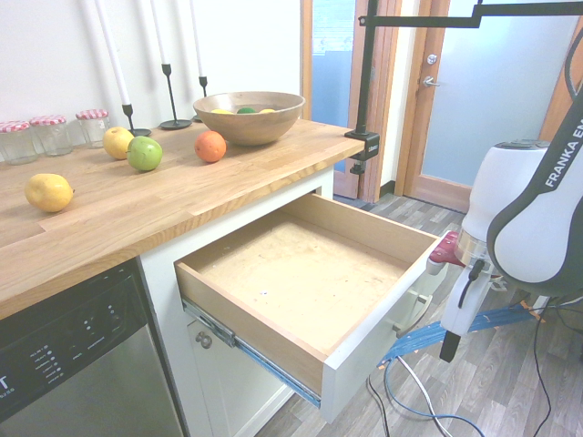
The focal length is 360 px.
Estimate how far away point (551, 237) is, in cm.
33.8
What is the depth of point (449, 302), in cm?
47.7
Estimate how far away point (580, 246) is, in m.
0.325
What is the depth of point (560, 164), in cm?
33.4
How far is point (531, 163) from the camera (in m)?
0.417
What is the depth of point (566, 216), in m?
0.331
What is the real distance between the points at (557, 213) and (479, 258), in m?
0.160
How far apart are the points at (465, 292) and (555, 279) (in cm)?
11.9
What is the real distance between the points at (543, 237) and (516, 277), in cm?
5.8
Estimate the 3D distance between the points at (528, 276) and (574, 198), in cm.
8.7
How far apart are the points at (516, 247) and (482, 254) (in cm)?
12.0
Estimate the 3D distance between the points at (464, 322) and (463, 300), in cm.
3.6
